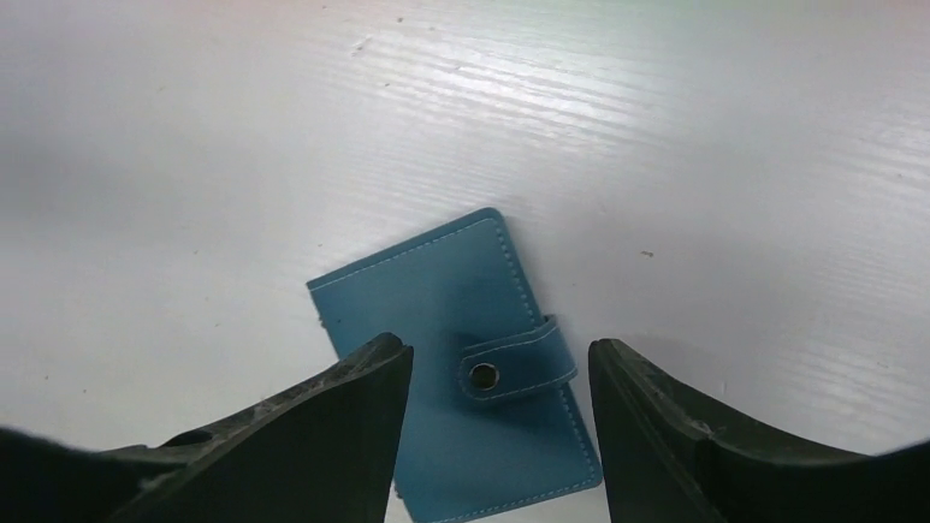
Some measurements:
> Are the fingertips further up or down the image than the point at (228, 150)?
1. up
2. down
2
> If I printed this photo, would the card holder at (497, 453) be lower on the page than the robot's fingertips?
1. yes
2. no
1
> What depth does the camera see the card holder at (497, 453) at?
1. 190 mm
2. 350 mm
1
